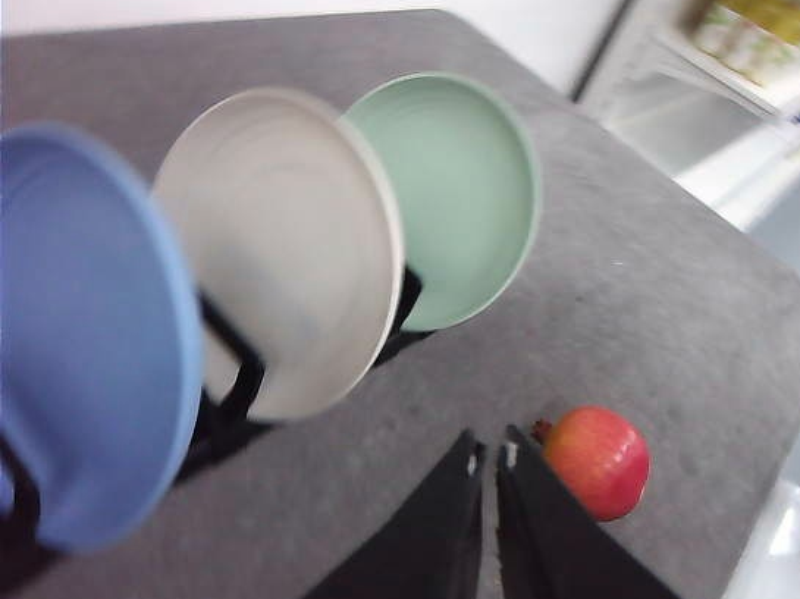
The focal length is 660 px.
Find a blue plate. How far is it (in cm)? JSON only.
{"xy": [99, 322], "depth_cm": 34.8}
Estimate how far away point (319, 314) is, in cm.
44.3
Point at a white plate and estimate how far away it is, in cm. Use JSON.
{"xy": [275, 195], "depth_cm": 44.7}
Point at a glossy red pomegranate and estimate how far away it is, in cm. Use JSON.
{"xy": [598, 454], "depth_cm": 46.9}
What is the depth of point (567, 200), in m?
0.833
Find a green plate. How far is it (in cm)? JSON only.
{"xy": [451, 146], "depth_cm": 54.3}
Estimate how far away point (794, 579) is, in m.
0.542
